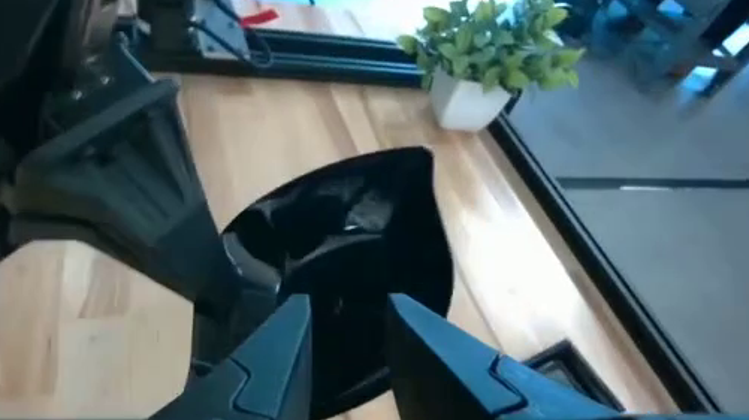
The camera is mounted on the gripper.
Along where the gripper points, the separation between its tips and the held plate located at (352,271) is 5.5 centimetres.
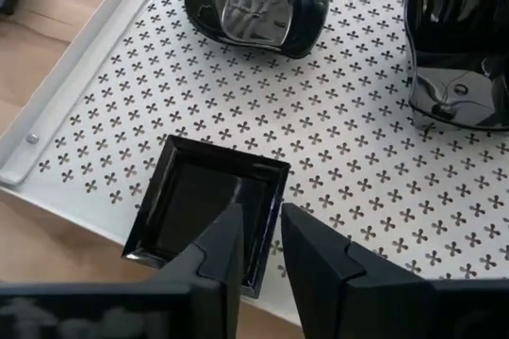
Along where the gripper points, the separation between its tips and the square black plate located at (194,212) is 3.6 centimetres.
